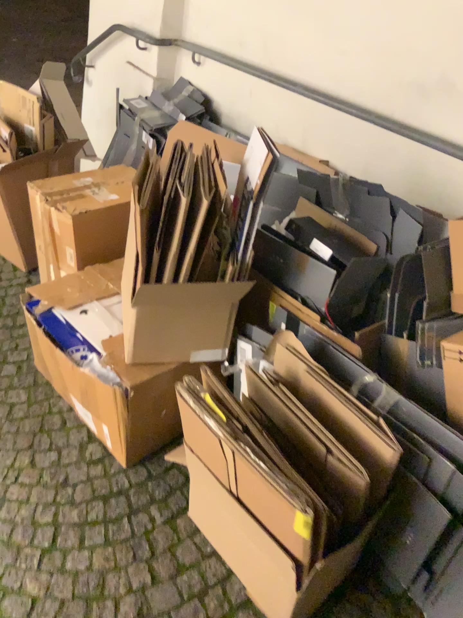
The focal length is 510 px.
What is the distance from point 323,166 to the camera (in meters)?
1.92

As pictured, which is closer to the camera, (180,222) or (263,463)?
(263,463)

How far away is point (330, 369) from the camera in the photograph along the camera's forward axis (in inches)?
50.2

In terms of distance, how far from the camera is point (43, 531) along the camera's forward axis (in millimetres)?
1345

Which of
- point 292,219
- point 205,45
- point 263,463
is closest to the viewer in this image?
point 263,463

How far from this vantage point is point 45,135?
2.15 m

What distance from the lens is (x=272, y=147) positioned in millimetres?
1218

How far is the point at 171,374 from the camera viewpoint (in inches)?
56.8

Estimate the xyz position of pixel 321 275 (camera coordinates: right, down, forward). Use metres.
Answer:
(0.24, -0.07, 1.37)

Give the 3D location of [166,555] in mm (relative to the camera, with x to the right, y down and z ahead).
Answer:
(-167, 655, 1331)

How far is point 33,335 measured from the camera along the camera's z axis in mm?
1647

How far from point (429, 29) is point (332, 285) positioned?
845mm

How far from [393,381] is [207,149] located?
834 millimetres

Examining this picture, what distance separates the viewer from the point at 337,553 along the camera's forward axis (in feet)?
3.55

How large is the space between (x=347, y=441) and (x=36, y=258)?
1.34m

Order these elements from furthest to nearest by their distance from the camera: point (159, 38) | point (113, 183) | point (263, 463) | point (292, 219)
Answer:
1. point (159, 38)
2. point (113, 183)
3. point (292, 219)
4. point (263, 463)

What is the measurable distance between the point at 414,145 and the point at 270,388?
98 cm

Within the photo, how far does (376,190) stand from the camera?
1479 millimetres

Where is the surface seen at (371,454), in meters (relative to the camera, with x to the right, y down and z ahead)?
(0.30, 0.33, 1.11)

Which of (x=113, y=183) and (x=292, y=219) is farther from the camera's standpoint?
(x=113, y=183)

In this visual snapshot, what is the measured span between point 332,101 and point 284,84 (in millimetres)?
263

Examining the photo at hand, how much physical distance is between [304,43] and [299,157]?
1.34ft

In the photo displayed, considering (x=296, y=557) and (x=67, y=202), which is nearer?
(x=296, y=557)
